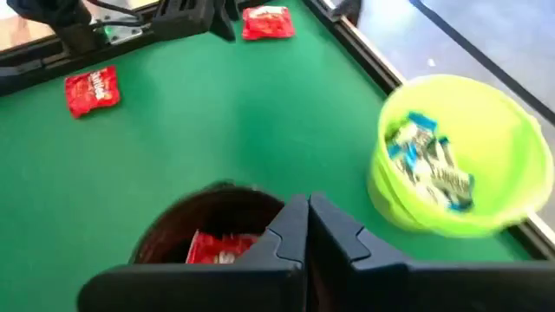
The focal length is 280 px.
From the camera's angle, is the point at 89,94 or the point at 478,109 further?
the point at 89,94

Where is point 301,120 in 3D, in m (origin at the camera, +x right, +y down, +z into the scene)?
(0.025, -0.049, 0.395)

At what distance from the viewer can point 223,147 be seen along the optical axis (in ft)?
1.230

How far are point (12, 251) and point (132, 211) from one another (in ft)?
0.433

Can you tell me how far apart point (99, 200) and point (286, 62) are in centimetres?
32.4

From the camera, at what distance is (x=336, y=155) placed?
1.217 ft

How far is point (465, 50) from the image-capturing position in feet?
5.411

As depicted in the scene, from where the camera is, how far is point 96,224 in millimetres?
328

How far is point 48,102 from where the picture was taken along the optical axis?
0.408 m

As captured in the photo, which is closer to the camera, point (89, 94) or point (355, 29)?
point (89, 94)

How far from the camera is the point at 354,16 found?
1.591 feet

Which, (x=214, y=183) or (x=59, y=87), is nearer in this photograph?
(x=214, y=183)

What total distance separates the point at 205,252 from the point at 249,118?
0.652 feet

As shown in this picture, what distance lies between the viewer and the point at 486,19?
177.7 centimetres

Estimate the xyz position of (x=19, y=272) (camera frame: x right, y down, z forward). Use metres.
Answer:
(-0.288, 0.128, 0.304)

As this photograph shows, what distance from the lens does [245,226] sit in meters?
0.293

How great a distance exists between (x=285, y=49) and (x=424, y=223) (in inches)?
13.30

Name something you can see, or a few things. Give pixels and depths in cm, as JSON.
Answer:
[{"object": "lime green round bucket", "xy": [468, 156], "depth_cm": 31.9}, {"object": "small round black bucket", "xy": [182, 221], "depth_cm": 23.7}]
